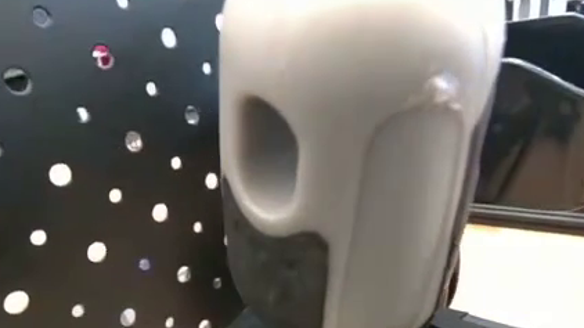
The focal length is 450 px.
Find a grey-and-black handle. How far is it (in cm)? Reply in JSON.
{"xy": [349, 187], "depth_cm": 5.4}
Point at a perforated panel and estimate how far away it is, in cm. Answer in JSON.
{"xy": [8, 187], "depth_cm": 11.0}
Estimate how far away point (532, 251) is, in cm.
51.4
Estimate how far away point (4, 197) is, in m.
0.11
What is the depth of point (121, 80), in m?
0.13
